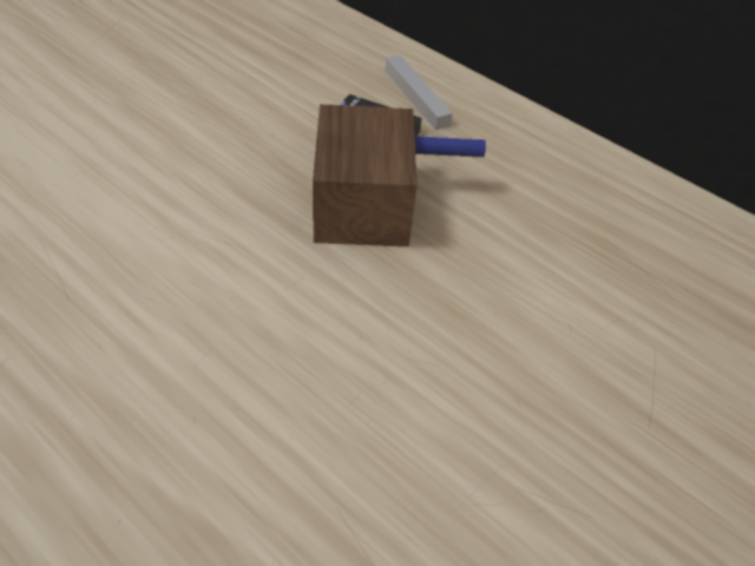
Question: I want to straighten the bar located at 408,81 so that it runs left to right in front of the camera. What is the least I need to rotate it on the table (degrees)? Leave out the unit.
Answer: 64

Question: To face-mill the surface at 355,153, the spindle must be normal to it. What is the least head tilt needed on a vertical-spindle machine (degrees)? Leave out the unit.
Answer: 0

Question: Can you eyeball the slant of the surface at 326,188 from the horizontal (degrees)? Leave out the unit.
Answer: 89

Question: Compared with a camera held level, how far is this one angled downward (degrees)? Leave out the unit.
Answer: 49

